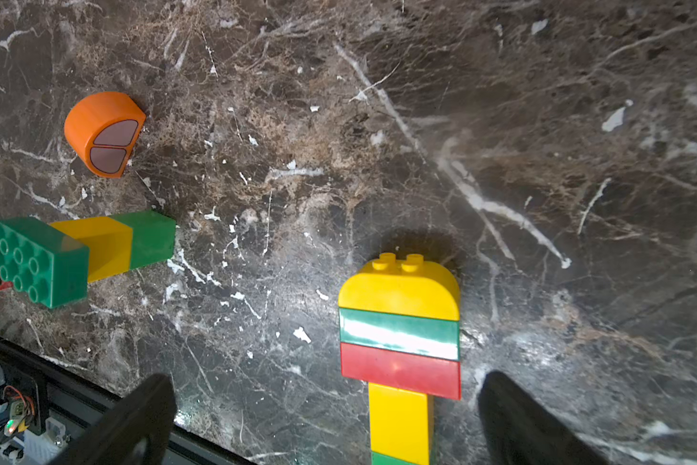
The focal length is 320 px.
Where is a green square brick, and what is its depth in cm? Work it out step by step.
Pixel: (154, 227)
Opposite edges: (141, 211), (154, 262)
Size in the image = √((154 - 141)² + (262 - 211)²) = 53 px
Physical size ≈ 4.0 cm
Distance = focal length × physical size / size in the image = 320 × 4.0 / 53 = 24.2 cm
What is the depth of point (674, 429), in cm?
15.2
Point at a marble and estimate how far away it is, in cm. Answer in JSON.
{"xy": [501, 98], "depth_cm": 16.7}
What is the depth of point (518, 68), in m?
0.163
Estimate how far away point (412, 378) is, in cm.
16.8
